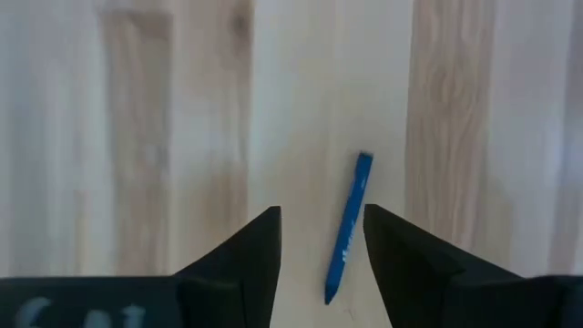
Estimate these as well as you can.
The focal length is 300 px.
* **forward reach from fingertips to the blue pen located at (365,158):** 0.058 metres.
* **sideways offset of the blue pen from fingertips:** 0.029 metres right.
